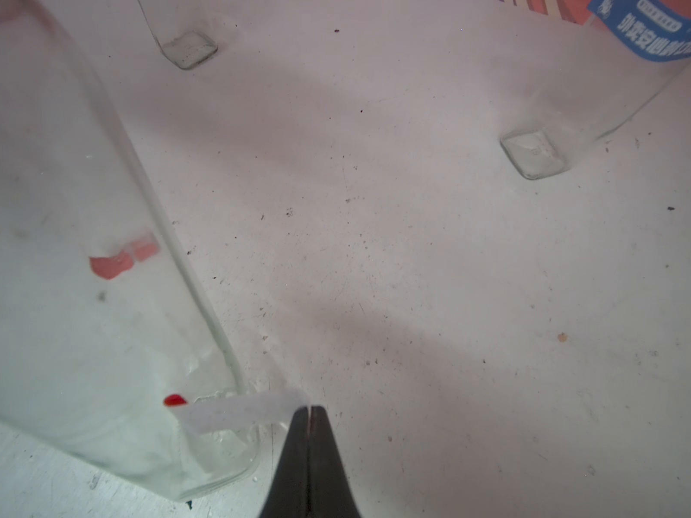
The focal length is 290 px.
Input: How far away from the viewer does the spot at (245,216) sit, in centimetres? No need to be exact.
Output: 24
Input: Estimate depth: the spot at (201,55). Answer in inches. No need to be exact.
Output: 12
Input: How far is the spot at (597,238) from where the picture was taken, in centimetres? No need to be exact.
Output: 28
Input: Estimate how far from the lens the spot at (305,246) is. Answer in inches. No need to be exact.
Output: 9
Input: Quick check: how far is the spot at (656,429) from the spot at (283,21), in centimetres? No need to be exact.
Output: 49
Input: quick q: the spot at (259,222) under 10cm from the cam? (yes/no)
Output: no
